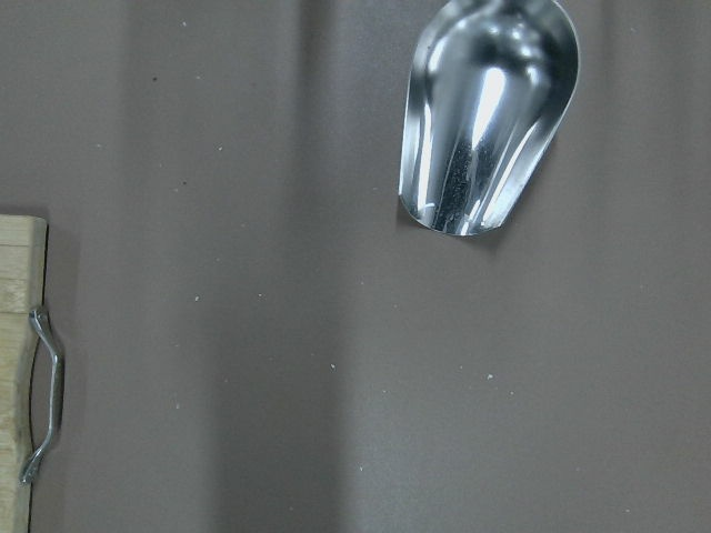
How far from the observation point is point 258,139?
13.83 inches

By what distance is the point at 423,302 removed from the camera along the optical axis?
1.119ft

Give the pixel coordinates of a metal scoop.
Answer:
(488,111)

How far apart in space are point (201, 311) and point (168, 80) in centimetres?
16.2

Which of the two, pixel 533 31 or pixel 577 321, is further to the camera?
pixel 577 321

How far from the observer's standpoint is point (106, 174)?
357 millimetres

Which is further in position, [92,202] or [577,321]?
[92,202]

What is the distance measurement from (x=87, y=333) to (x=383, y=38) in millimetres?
287

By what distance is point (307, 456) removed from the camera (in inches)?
13.48

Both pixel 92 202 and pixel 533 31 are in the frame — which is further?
pixel 92 202

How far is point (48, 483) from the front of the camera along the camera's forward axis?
35.2 centimetres

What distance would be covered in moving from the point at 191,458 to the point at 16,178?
0.758 feet

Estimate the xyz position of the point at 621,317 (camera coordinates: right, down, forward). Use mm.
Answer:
(172, 34, 333)

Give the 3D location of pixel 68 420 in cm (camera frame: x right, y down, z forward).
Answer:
(-19.9, 10.7, 35.3)

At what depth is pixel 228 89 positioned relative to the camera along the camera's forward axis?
35.4 centimetres

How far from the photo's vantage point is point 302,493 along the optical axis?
13.45 inches

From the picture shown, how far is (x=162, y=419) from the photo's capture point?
1.145 feet

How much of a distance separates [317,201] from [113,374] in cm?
18.3
